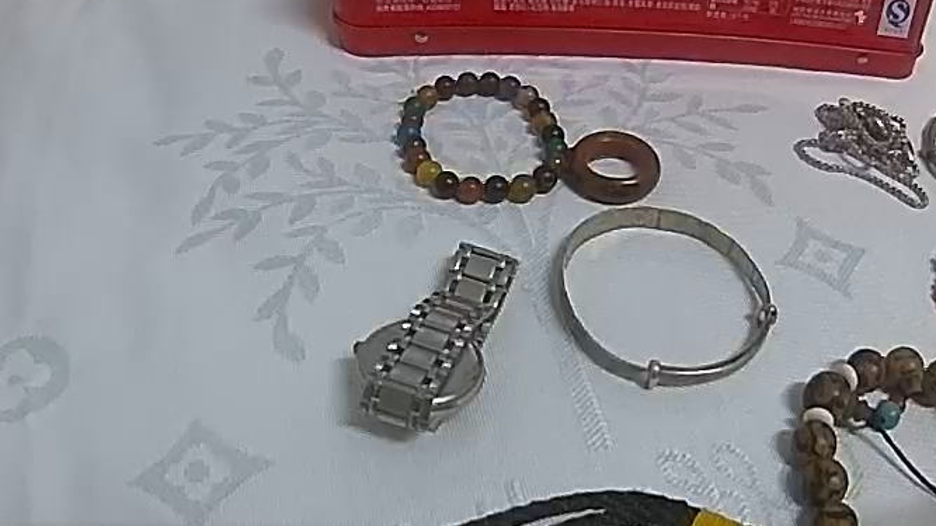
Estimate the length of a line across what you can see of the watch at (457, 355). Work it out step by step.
True span ≈ 2.5 cm
Endpoints: (413, 309), (482, 381)
Span in the image = sqrt((482 - 413)^2 + (381 - 309)^2) = 100 px
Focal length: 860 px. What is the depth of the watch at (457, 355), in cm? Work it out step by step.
Distance = focal length * true span / span in the image = 860 * 2.5 / 100 = 21.5 cm
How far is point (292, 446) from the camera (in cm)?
20.7
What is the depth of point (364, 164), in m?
0.274
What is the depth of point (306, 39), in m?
0.331
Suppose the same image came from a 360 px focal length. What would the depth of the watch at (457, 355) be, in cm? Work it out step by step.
Distance = focal length * true span / span in the image = 360 * 2.5 / 100 = 9.0 cm
